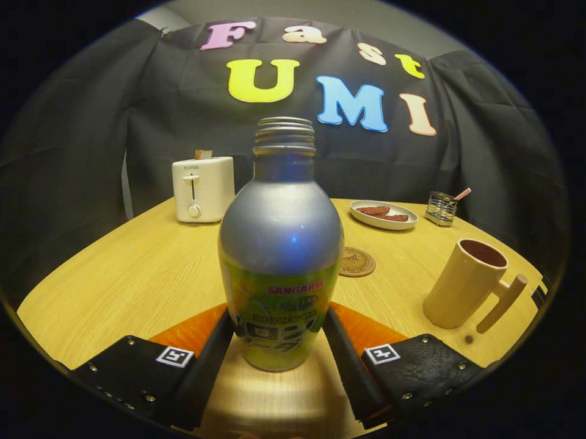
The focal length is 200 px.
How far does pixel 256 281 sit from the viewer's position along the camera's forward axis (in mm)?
81

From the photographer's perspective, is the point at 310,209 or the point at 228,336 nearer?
the point at 310,209

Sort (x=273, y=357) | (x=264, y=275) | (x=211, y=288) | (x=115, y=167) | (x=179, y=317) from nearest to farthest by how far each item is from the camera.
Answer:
(x=264, y=275) → (x=273, y=357) → (x=179, y=317) → (x=211, y=288) → (x=115, y=167)

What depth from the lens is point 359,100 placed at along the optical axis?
0.71 m

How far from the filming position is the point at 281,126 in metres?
0.08

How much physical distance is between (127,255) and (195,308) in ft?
0.70

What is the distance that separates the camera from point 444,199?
49.0cm

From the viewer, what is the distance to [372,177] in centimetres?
81.1

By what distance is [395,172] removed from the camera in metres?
0.81

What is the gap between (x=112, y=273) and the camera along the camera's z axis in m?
0.21

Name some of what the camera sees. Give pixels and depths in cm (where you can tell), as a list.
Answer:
- cup (467, 282)
- bottle (281, 244): 7.8 cm

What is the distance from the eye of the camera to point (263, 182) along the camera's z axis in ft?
0.29

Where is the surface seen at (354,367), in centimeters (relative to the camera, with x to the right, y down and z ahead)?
(3.0, 7.6, 6.2)

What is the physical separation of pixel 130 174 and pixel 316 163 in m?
0.83

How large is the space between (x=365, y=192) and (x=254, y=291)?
0.83 meters

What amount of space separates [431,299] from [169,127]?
978 millimetres

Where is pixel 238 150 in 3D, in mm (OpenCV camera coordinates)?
(-207, -311, 714)

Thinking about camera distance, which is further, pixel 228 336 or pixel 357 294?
pixel 357 294
